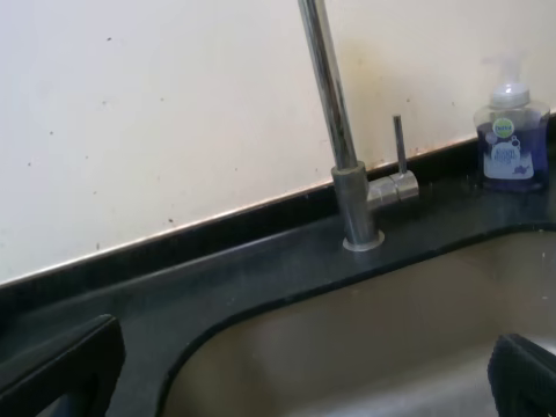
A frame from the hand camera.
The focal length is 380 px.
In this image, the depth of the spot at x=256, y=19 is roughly 16.9 inches.
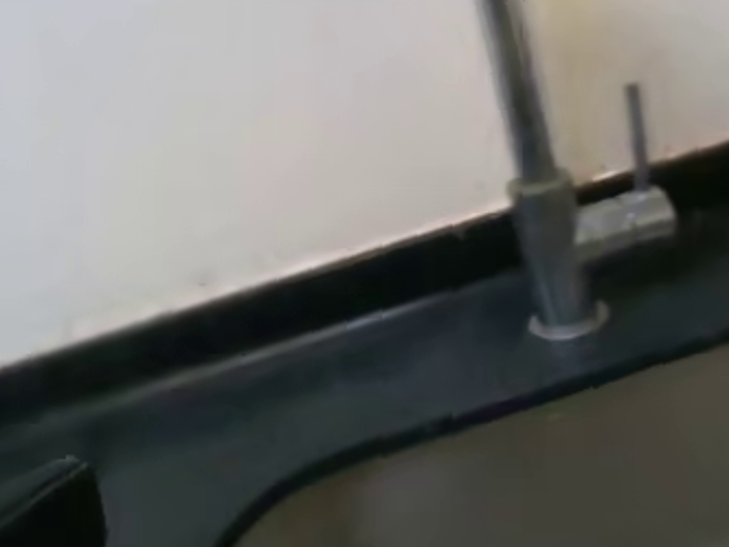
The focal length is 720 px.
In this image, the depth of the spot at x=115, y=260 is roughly 19.8 inches.
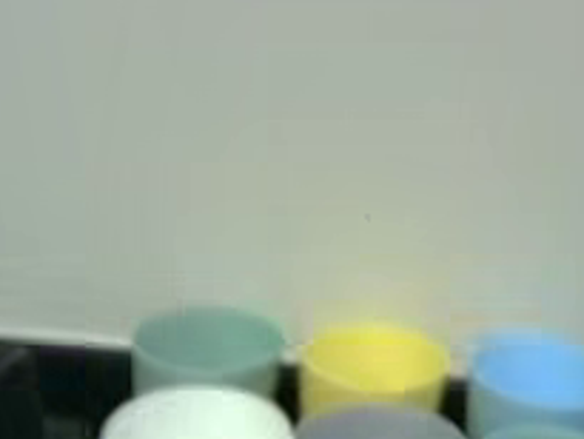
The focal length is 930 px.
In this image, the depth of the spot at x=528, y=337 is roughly 20.1 inches.
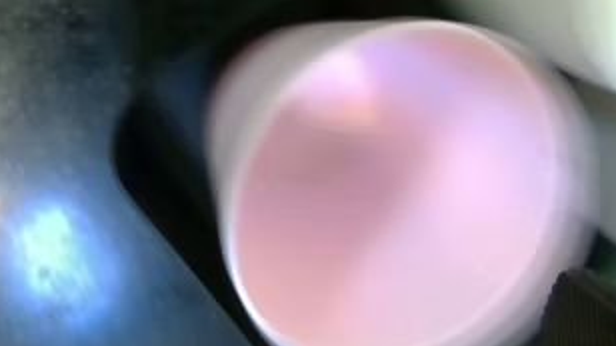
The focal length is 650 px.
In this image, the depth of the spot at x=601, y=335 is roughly 3.7 inches.
